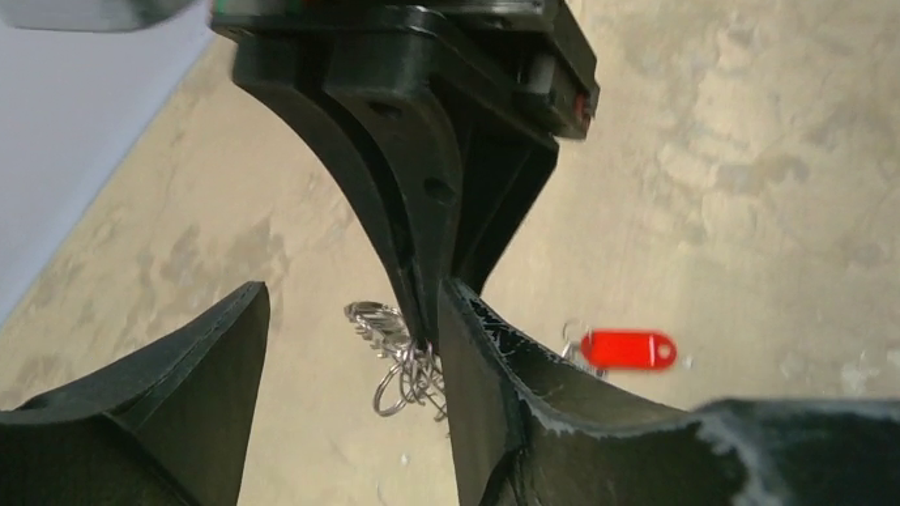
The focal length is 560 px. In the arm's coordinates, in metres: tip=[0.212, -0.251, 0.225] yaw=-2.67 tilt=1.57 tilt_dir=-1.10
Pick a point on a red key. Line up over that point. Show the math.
Red key: at (642, 349)
Where the gripper would land: (353, 292)
Offset right in the picture: about 0.071 m
Offset up in the picture: about 0.062 m (measured parallel to the ground, though from here the point appears below the landing spot)
Picture right, in the arm's axes = (cos(yaw), sin(yaw)) = (cos(-2.67), sin(-2.67)) = (-0.891, -0.454)
Picture up, in the arm's axes = (-sin(yaw), cos(yaw)) = (0.454, -0.891)
Move = offset right * picture right + offset up * picture up = 0.071 * (-0.891, -0.454) + 0.062 * (0.454, -0.891) = (-0.035, -0.087) m
New position = tip + move = (0.212, -0.251) + (-0.035, -0.087) = (0.177, -0.338) m
Length of the move = sqrt((-0.035)^2 + (-0.087)^2) = 0.094 m
Lined up already (within 0.02 m)? 0.094 >= 0.02, so no
